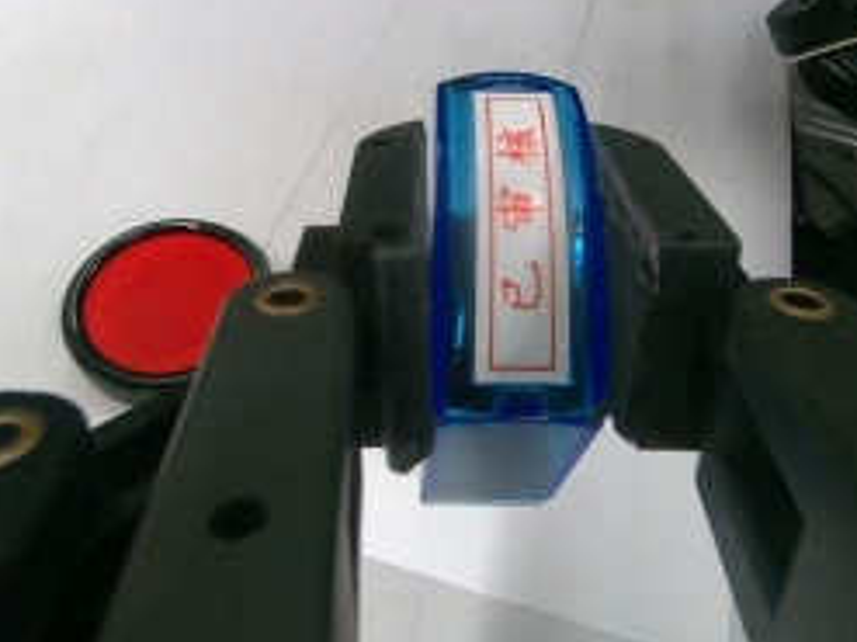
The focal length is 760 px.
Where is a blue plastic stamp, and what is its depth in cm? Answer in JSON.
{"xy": [518, 303], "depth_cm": 8.3}
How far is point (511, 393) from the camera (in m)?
0.09
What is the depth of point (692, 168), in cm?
33.4
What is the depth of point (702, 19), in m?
0.40
